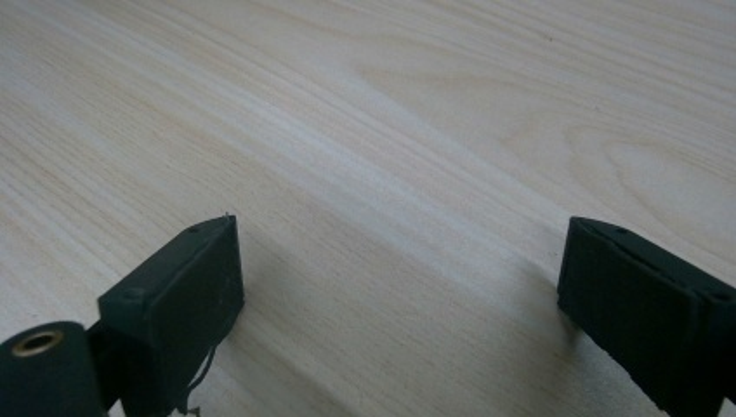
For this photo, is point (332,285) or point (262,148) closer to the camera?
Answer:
point (332,285)
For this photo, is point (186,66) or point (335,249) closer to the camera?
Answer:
point (335,249)
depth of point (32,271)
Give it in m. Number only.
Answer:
0.107
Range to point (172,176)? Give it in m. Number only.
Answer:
0.121
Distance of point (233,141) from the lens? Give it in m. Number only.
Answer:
0.127
